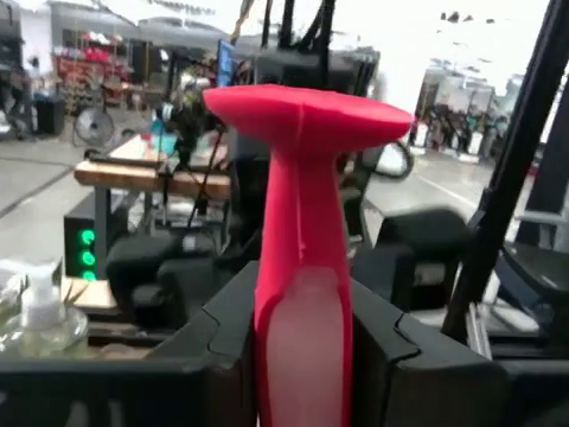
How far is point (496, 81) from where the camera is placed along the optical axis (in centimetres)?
523.9

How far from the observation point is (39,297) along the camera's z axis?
0.267 m

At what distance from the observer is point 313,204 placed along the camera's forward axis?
7.1 centimetres

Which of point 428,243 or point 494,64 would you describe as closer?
point 428,243

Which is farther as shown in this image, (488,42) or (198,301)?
(488,42)

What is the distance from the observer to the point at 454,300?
0.655 m

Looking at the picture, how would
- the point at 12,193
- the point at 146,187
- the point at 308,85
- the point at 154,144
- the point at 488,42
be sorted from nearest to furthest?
1. the point at 308,85
2. the point at 146,187
3. the point at 154,144
4. the point at 12,193
5. the point at 488,42

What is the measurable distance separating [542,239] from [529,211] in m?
0.176

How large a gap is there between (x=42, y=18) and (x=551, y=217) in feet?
19.400

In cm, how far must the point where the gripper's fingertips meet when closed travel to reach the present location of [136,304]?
13.5

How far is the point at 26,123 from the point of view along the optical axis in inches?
195.66

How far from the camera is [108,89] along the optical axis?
5242 mm

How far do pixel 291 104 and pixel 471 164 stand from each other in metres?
6.277

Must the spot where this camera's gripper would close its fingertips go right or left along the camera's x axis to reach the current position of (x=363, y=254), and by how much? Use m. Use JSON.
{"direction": "right", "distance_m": 0.037}

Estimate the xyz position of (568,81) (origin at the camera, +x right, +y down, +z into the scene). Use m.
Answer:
(1.689, -0.788, 2.383)

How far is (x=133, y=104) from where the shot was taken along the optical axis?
17.531ft

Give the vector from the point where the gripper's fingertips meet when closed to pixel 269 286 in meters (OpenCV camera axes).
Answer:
(-0.006, -0.007, -0.040)

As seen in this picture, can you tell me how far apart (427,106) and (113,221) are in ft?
15.777

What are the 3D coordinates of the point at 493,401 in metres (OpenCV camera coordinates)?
(0.020, 0.018, 0.038)

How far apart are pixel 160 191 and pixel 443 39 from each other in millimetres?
4909

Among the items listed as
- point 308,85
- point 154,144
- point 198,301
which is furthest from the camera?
point 154,144

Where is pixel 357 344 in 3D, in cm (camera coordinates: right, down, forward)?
(1.3, 2.4, 7.2)

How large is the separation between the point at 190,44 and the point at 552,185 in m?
4.520

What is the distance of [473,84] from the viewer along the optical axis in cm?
527.8

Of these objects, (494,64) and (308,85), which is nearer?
(308,85)

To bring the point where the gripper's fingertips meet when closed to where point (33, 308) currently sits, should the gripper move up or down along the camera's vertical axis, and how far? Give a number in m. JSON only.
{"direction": "down", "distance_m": 0.049}

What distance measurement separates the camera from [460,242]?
0.211 metres
